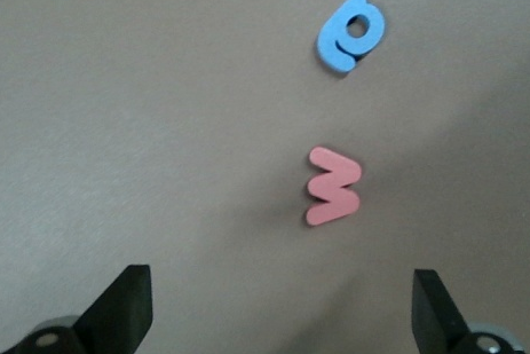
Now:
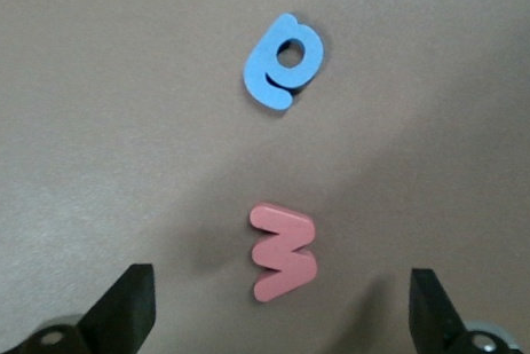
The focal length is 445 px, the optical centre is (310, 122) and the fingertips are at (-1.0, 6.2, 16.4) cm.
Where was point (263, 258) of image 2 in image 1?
[316, 190]
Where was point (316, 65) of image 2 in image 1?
[377, 38]
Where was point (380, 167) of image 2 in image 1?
[419, 129]
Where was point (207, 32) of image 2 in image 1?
[290, 2]
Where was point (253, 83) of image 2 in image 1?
[324, 47]
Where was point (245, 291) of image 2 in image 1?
[298, 216]
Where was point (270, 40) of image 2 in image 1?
[342, 14]
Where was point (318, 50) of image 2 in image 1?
[380, 27]
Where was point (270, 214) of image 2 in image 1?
[326, 155]
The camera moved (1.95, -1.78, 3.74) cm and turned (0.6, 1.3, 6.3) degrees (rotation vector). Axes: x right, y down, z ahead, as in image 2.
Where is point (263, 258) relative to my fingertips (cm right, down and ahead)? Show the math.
Same point in image 1: (316, 190)
Lens distortion: small
Without the rotation = (316, 190) rotated by (-0.6, -1.3, -6.3) degrees = (314, 194)
Disparity in y = 194 - 258 = -64 px
Pixels from centre = 194 - 122 = 72 px
Depth = (focal length * move down - pixels from centre * move ahead) / disparity = (445 * (-1.78) - 72 * 3.74) / (-64) = (-792.1 - 269.28) / (-64) = -1061.38 / (-64) = 16.6 cm
Right of the camera = (x - centre x) * depth / focal length = (263 - 310) * 16.6 / 445 = -1.8 cm
Down from the camera = (y - centre y) * depth / focal length = (258 - 122) * 16.6 / 445 = 5.1 cm
From the fingertips = (right, down, depth) - fingertips = (-1.8, 5.1, 16.6) - (-1.0, 6.2, 16.4) = (-0.8, -1.1, 0.2) cm
Between the fingers? maybe
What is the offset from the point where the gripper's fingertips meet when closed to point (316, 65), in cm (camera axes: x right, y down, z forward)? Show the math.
Same point in image 1: (377, 38)
Lens distortion: small
Without the rotation = (377, 38) rotated by (-0.6, -1.3, -6.3) degrees = (357, 37)
Disparity in x = 357 - 316 = 41 px
Pixels from centre = 357 - 310 = 47 px
Depth = (focal length * move right - pixels from centre * move ahead) / disparity = (445 * 1.95 - 47 * 3.74) / 41 = (867.75 - 175.78) / 41 = 691.97 / 41 = 16.9 cm
Right of the camera = (x - centre x) * depth / focal length = (316 - 310) * 16.9 / 445 = 0.2 cm
Down from the camera = (y - centre y) * depth / focal length = (65 - 122) * 16.9 / 445 = -2.2 cm
From the fingertips = (right, down, depth) - fingertips = (0.2, -2.2, 16.9) - (-1.0, 6.2, 16.4) = (1.2, -8.4, 0.5) cm
Between the fingers? no
